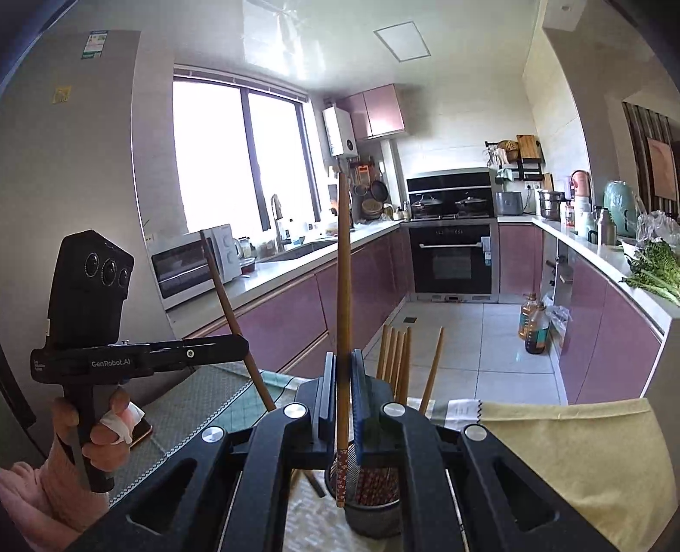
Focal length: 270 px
What's the distance to the surface at (x=317, y=159) from the camera position? (Unit: m) Roughly is fine.
Roughly 2.4 m.
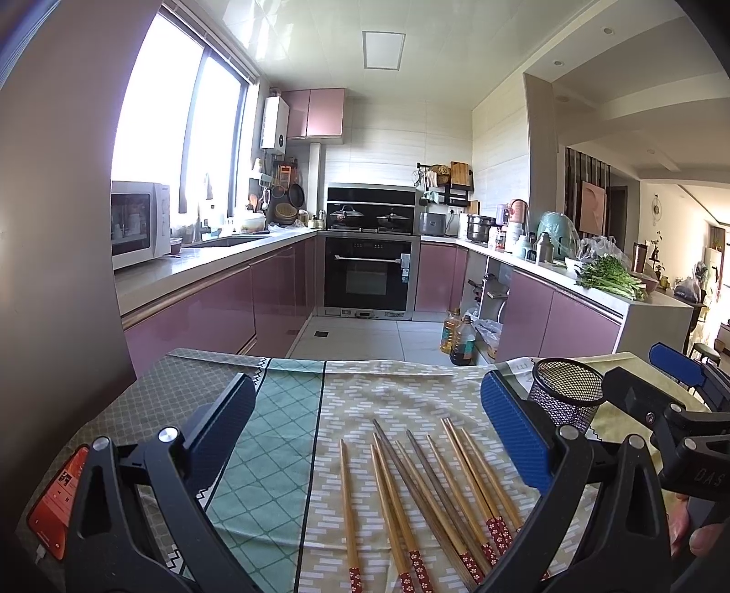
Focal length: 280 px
What's the distance to the surface at (x=472, y=70) from the camera position? (Unit: m) Roughly is fine.
Roughly 1.6 m.
